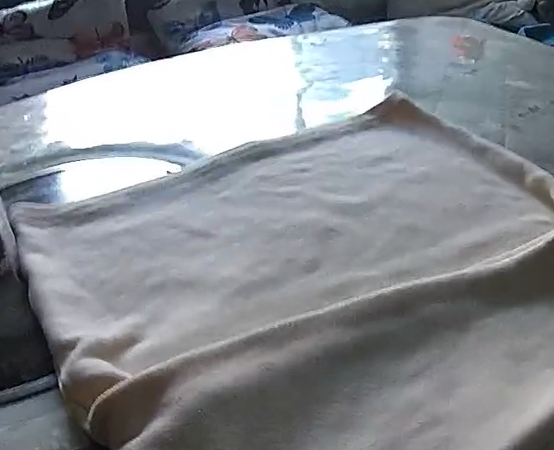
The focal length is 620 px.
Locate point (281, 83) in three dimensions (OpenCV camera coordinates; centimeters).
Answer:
(0.1, -13.4, 56.9)

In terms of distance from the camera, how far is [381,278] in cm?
26.3

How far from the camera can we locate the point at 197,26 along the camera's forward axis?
1.88 metres

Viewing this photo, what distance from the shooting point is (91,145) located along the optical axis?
1.556 feet

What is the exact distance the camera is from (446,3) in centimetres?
216.7

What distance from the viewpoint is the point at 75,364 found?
0.22m

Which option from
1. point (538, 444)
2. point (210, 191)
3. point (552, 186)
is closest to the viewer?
point (538, 444)

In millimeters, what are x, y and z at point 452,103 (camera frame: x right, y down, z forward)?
(143, -106, 496)

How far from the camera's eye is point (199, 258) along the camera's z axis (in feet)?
0.98

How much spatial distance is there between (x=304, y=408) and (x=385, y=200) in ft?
0.54

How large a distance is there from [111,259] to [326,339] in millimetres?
145

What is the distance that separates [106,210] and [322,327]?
191 millimetres

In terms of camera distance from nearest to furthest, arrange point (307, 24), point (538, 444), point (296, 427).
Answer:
point (538, 444)
point (296, 427)
point (307, 24)

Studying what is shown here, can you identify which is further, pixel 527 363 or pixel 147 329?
pixel 147 329

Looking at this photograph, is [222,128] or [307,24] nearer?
[222,128]

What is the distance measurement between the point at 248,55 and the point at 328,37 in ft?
0.38

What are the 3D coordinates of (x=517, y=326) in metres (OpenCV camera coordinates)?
(0.089, 0.037, 0.213)

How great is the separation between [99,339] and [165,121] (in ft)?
0.96

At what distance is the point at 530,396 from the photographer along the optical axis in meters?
0.17

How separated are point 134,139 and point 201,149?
6.7 centimetres

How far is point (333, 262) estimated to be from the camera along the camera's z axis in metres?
0.28

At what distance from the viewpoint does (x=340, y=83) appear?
0.56 m

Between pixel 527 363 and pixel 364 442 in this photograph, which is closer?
pixel 364 442
